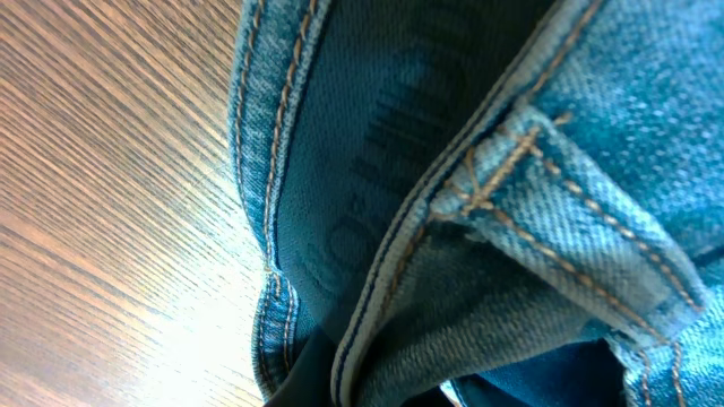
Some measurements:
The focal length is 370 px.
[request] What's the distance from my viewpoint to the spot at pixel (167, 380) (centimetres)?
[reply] 18.0 centimetres
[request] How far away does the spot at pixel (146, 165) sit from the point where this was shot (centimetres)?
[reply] 11.1 centimetres
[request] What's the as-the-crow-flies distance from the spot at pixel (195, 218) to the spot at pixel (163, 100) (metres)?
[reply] 0.039 metres
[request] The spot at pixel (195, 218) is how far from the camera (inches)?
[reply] 4.7 inches
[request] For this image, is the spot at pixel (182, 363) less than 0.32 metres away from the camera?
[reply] yes
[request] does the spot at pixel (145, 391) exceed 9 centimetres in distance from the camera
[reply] yes
